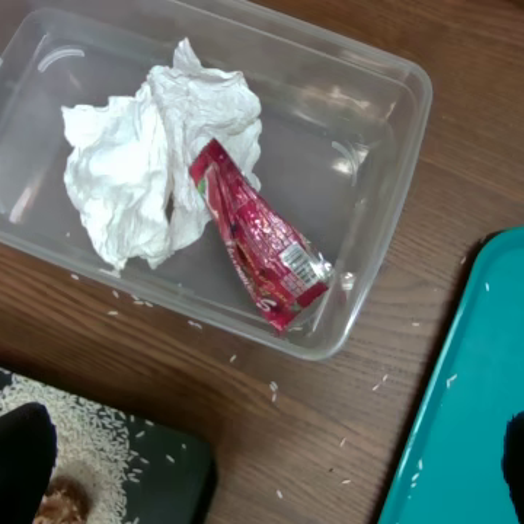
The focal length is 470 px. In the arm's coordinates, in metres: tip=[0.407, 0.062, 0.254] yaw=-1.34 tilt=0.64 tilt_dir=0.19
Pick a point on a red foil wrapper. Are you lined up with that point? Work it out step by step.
Red foil wrapper: at (256, 239)
Going straight down, the gripper lands at: (270, 374)
Gap right in the picture ≈ -0.011 m
Gap up in the picture ≈ 0.095 m
Picture right, in the arm's axes = (cos(yaw), sin(yaw)) = (cos(-1.34), sin(-1.34)) = (0.229, -0.973)
Picture up, in the arm's axes = (-sin(yaw), cos(yaw)) = (0.973, 0.229)
Move = gap right × picture right + gap up × picture up = -0.011 × (0.229, -0.973) + 0.095 × (0.973, 0.229) = (0.090, 0.032) m
Target = tip + move = (0.407, 0.062) + (0.090, 0.032) = (0.497, 0.094) m
Length of the move = √(0.090² + 0.032²) = 0.096 m
Lined up (within 0.02 m)? 0.096 ≥ 0.02, so no
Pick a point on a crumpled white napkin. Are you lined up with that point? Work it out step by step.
Crumpled white napkin: at (141, 160)
Going straight down, the gripper lands at: (270, 374)
Gap right in the picture ≈ -0.096 m
Gap up in the picture ≈ 0.154 m
Picture right, in the arm's axes = (cos(yaw), sin(yaw)) = (cos(-1.34), sin(-1.34)) = (0.229, -0.973)
Picture up, in the arm's axes = (-sin(yaw), cos(yaw)) = (0.973, 0.229)
Move = gap right × picture right + gap up × picture up = -0.096 × (0.229, -0.973) + 0.154 × (0.973, 0.229) = (0.128, 0.129) m
Target = tip + move = (0.407, 0.062) + (0.128, 0.129) = (0.535, 0.191) m
Length of the move = √(0.128² + 0.129²) = 0.182 m
Lined up (within 0.02 m)? 0.182 ≥ 0.02, so no
